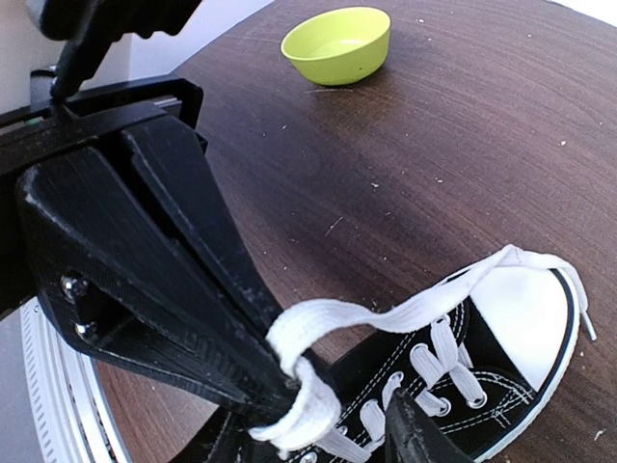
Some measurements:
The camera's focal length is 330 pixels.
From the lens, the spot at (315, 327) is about 63 millimeters away.
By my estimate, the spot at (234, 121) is 344 millimeters from the camera.
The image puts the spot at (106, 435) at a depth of 198 millimeters.
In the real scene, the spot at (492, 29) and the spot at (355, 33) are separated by 167 millimeters, point to point.
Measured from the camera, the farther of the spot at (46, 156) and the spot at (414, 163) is the spot at (414, 163).
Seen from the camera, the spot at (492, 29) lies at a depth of 295 millimeters.
